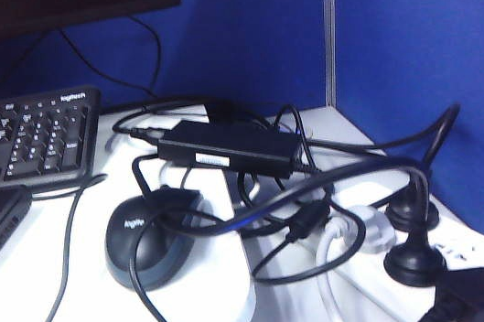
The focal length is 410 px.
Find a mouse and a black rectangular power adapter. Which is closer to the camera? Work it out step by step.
Mouse: at (163, 249), depth ~ 26.5 cm
Black rectangular power adapter: at (234, 146), depth ~ 39.7 cm
Comparison: 26.5 < 39.7
Closer to the camera: mouse
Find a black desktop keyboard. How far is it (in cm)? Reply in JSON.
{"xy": [33, 140], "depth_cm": 44.7}
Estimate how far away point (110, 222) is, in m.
0.284
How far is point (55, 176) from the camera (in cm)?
40.9
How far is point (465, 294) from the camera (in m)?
0.252
